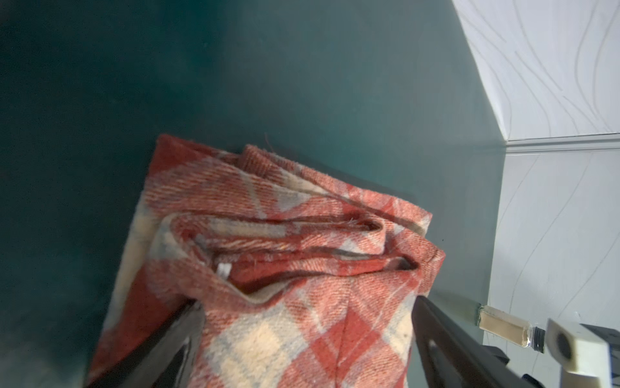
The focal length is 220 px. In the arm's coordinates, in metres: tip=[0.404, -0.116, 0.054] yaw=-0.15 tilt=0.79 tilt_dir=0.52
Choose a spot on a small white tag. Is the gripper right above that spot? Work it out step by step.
Small white tag: pixel (224, 267)
Going straight down, the gripper lands at: (277, 293)
Offset right in the picture ≈ -0.026 m
Offset up in the picture ≈ 0.016 m
Picture right, in the arm's axes = (cos(yaw), sin(yaw)) = (cos(-0.15), sin(-0.15)) = (0.989, -0.149)
Picture up, in the arm's axes = (-sin(yaw), cos(yaw)) = (0.149, 0.989)
Move = offset right * picture right + offset up * picture up = -0.026 * (0.989, -0.149) + 0.016 * (0.149, 0.989) = (-0.023, 0.020) m
New position = tip + move = (0.404, -0.116) + (-0.023, 0.020) = (0.381, -0.096) m
Length of the move = sqrt((-0.023)^2 + 0.020^2) = 0.030 m
Lined up (within 0.02 m)? 0.030 >= 0.02, so no
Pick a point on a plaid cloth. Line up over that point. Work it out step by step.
Plaid cloth: pixel (304, 257)
Going straight down, the gripper lands at: (277, 293)
Offset right in the picture ≈ 0.019 m
Offset up in the picture ≈ 0.012 m
Picture right, in the arm's axes = (cos(yaw), sin(yaw)) = (cos(-0.15), sin(-0.15)) = (0.989, -0.149)
Picture up, in the arm's axes = (-sin(yaw), cos(yaw)) = (0.149, 0.989)
Move = offset right * picture right + offset up * picture up = 0.019 * (0.989, -0.149) + 0.012 * (0.149, 0.989) = (0.021, 0.009) m
New position = tip + move = (0.404, -0.116) + (0.021, 0.009) = (0.425, -0.107) m
Length of the move = sqrt(0.021^2 + 0.009^2) = 0.023 m
Lined up to begin with (within 0.02 m)? 0.023 >= 0.02, so no
